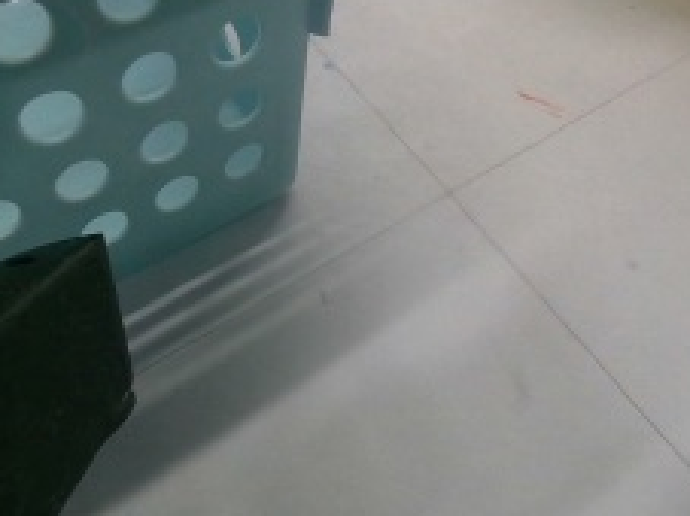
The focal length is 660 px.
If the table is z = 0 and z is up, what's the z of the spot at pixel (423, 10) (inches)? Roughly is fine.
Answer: 0 in
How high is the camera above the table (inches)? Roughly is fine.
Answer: 5 in
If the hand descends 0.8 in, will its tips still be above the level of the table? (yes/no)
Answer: Yes
